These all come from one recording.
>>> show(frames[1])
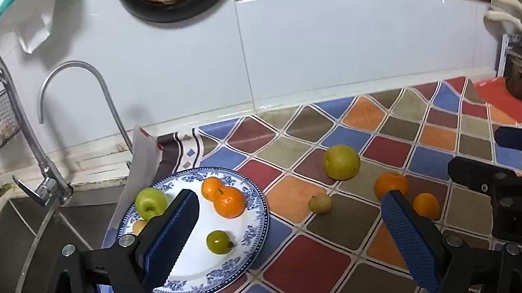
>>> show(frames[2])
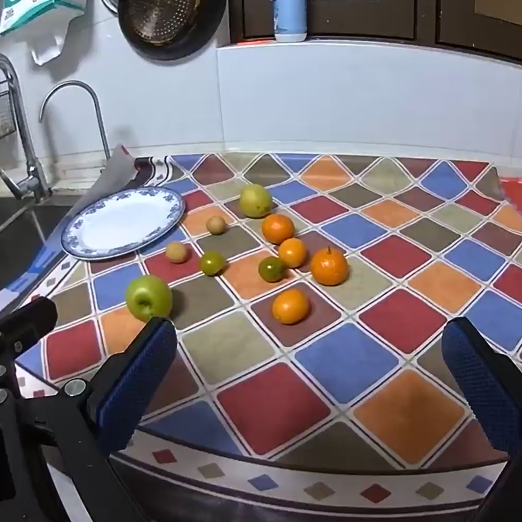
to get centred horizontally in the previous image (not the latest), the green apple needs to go right.
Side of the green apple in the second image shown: left.
